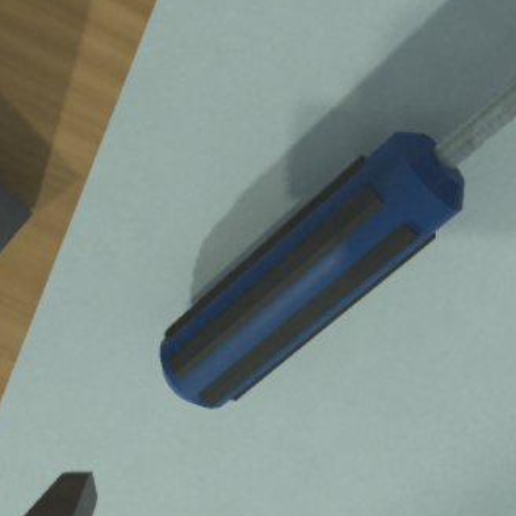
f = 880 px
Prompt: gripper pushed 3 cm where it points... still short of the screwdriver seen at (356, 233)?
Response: yep

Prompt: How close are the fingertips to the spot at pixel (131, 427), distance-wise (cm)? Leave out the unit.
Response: 9.3

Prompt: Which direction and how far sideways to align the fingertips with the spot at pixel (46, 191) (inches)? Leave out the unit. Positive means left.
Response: 2.3

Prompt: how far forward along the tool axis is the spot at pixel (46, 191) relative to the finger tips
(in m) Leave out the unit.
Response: 0.067

